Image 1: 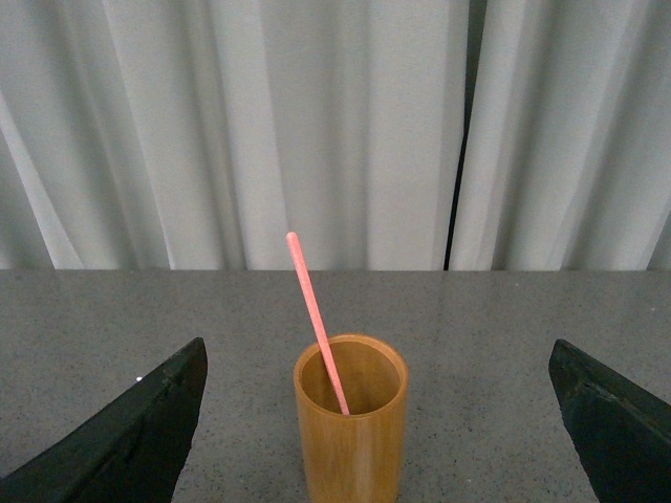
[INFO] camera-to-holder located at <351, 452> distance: 279 millimeters.
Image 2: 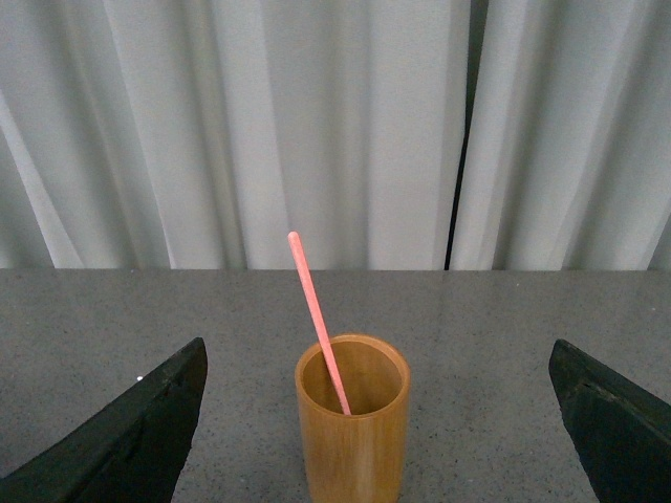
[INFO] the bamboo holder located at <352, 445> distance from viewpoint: 275 millimeters.
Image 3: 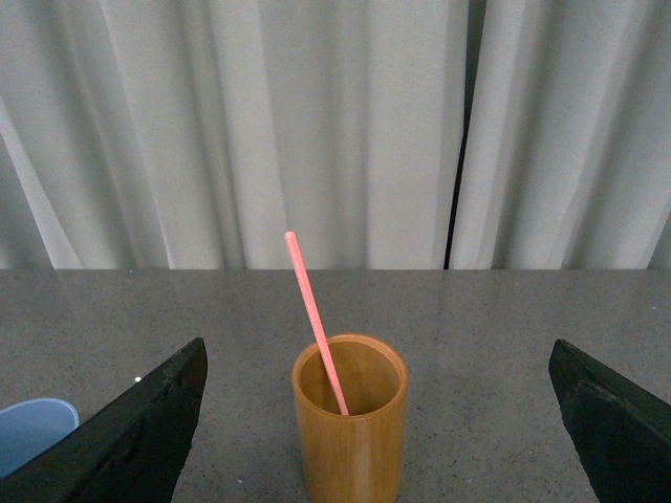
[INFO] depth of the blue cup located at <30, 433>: 309 millimeters.
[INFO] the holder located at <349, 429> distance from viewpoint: 265 millimeters.
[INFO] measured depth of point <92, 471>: 61 millimeters.
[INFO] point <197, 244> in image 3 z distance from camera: 658 millimeters.
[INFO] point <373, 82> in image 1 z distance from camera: 527 millimeters.
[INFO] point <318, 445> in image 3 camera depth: 285 millimeters.
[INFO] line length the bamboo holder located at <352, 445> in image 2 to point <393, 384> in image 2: 59 millimeters.
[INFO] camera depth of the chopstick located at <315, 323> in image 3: 314 millimeters.
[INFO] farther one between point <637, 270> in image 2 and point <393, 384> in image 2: Point <637, 270> in image 2.
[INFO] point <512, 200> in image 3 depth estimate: 638 millimeters.
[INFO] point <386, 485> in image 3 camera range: 310 millimeters.
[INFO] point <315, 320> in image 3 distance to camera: 313 millimeters.
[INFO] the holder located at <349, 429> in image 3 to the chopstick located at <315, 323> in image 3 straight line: 81 millimeters.
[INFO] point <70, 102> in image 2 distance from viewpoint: 554 millimeters.
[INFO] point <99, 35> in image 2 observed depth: 528 millimeters.
